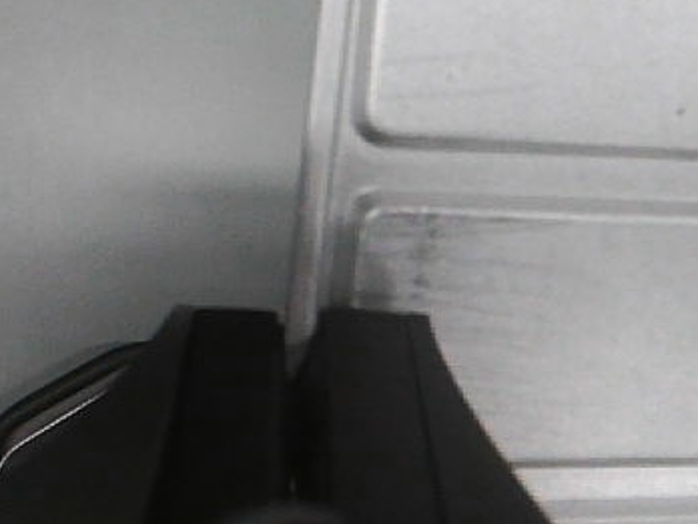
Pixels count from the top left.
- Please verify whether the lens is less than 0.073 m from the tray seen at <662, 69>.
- No.
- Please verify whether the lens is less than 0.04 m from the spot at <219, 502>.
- No.
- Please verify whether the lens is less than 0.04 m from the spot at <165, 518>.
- No.
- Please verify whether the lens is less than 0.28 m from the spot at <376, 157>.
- Yes.
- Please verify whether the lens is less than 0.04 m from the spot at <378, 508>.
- No.
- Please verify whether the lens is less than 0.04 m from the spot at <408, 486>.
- No.
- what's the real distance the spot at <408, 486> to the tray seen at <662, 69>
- Roughly 0.082 m in a straight line.
